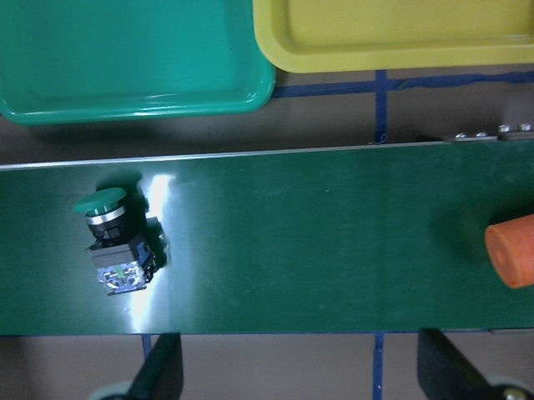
What's the left-right and up-down distance between where the gripper is pointing and the orange cylinder, in cm?

14.3 right / 2.4 up

how far do the fingers have to go forward to get to the orange cylinder
(in cm) Number only.

9.1

